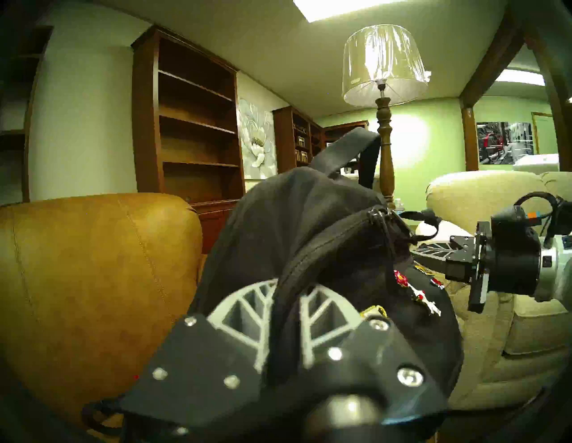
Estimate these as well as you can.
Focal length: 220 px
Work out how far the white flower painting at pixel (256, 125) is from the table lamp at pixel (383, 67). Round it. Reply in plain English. Taking depth into account, the white flower painting at pixel (256, 125) and the table lamp at pixel (383, 67) are 2.29 m apart.
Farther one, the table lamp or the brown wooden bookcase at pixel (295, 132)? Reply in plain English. Depth comparison of the table lamp and the brown wooden bookcase at pixel (295, 132): the farther is the brown wooden bookcase.
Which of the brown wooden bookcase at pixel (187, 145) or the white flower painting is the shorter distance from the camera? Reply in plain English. The brown wooden bookcase at pixel (187, 145) and the white flower painting differ in depth, and the closer of them is the brown wooden bookcase.
